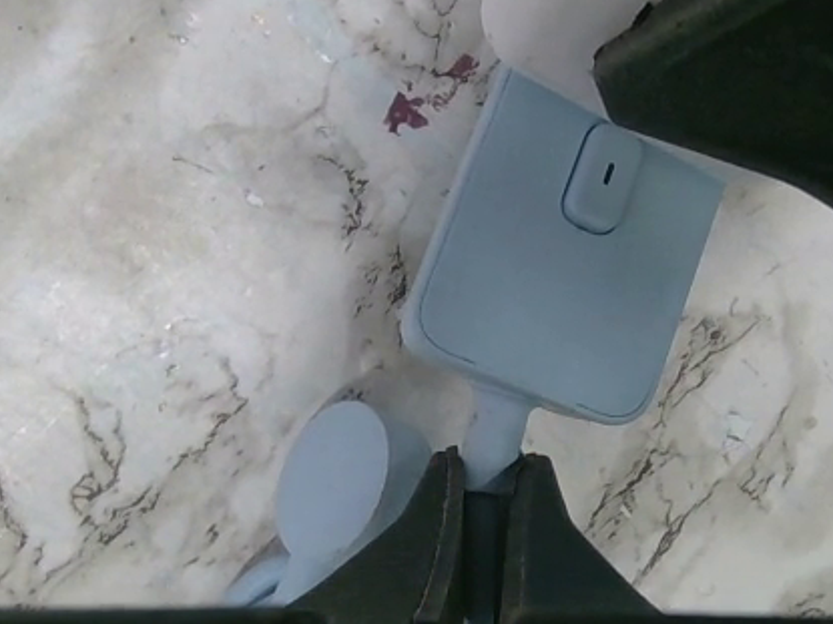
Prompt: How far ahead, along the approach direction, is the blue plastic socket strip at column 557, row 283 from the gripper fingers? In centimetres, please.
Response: 1.1 cm.

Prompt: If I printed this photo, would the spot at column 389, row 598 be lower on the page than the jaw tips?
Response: Yes.

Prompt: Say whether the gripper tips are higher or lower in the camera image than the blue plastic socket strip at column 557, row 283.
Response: The gripper tips are lower in the camera image.

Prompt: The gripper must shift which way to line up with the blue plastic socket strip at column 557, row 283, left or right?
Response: I'd say right.

